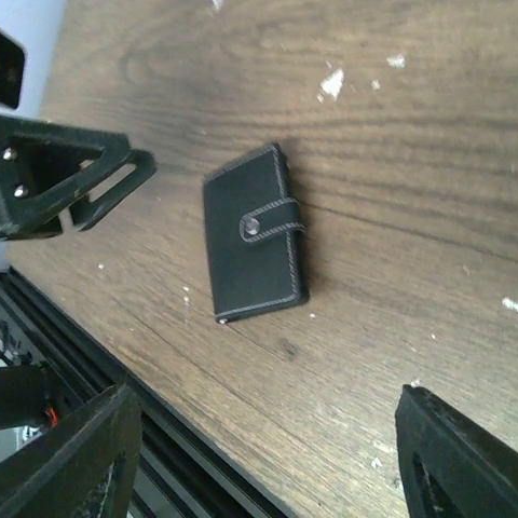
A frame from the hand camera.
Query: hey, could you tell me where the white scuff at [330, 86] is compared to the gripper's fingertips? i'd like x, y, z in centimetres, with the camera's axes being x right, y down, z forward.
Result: (4.2, -14.4, 17.3)
